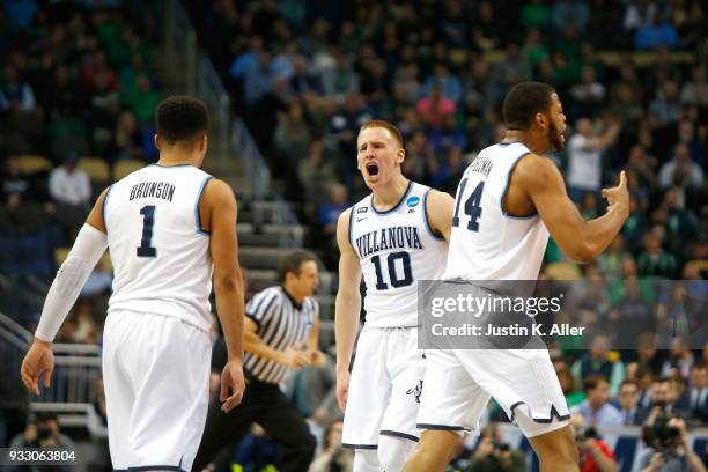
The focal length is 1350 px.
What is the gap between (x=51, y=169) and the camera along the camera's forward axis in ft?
66.4

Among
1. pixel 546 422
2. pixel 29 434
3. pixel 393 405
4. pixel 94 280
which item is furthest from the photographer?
pixel 94 280

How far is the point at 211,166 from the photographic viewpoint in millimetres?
21984

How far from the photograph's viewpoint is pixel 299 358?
10.8 m

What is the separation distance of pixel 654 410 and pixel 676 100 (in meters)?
10.3

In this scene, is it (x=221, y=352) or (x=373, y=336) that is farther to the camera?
(x=221, y=352)

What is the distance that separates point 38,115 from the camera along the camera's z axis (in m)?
20.8

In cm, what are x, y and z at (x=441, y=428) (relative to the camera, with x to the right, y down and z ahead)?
(48, 106, 743)

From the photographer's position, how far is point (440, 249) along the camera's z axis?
8.76m

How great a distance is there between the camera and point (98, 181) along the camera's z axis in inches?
790

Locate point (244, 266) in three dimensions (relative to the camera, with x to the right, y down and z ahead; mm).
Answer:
(-1599, 448, 19688)

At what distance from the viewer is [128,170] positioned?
805 inches

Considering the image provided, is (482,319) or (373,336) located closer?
(482,319)

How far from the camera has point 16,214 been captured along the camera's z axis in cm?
1878

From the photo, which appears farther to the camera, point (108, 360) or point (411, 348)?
point (411, 348)

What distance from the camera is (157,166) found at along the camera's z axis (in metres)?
7.62

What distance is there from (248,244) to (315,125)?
2.37 meters

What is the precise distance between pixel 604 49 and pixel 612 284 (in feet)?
26.8

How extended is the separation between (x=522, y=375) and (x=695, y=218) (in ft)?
41.9

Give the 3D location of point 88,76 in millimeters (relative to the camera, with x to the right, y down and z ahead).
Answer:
(-4274, -2561, 21672)

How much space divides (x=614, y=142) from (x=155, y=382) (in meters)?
14.6

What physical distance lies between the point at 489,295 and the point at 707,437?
18.0 feet

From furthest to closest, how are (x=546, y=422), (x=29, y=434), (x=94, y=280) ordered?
1. (x=94, y=280)
2. (x=29, y=434)
3. (x=546, y=422)
